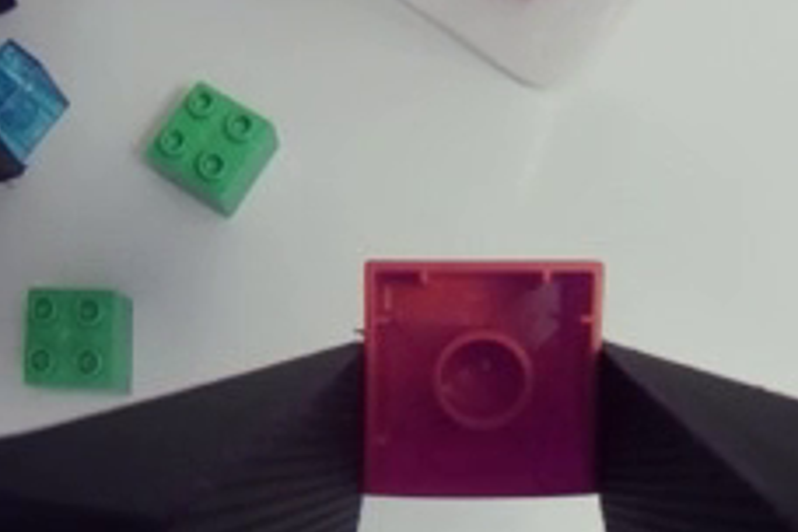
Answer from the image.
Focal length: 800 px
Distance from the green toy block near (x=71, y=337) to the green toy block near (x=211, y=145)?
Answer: 7.7 cm
